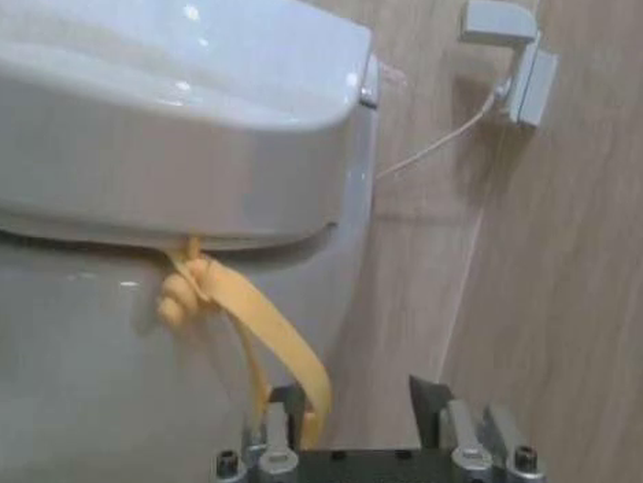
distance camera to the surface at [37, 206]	17.3 centimetres
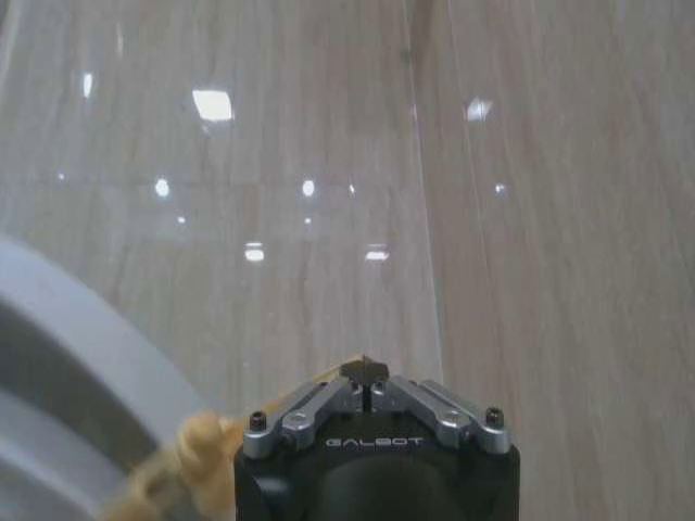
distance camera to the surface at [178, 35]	91.0 centimetres
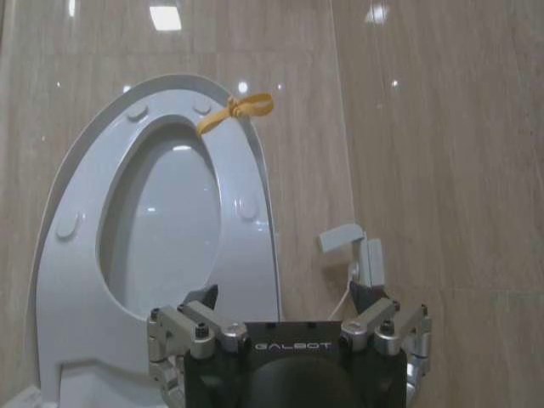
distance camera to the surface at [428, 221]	47.8 centimetres
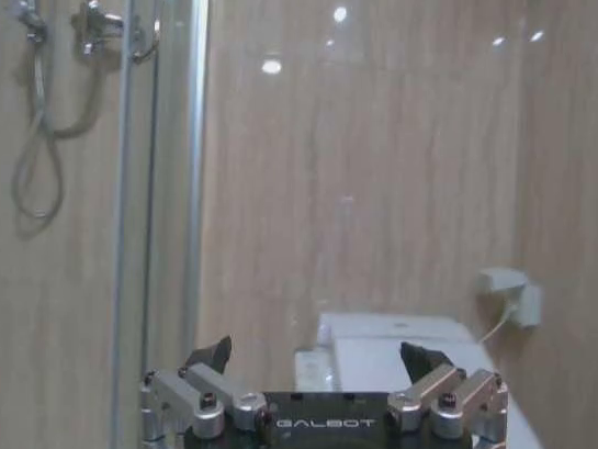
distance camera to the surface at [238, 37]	111.6 centimetres
